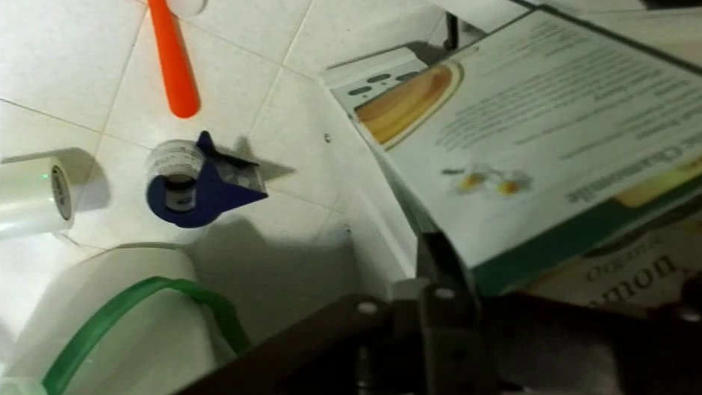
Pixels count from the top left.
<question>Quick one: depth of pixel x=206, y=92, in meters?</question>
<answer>about 0.445 m</answer>
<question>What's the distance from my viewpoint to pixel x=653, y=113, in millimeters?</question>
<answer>about 141 mm</answer>
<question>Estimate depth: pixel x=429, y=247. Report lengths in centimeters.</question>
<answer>about 15.5 cm</answer>
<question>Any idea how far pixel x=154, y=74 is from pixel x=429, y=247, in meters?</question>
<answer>about 0.340 m</answer>
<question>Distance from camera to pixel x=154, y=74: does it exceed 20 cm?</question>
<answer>yes</answer>
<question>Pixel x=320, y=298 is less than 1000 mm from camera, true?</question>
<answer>yes</answer>
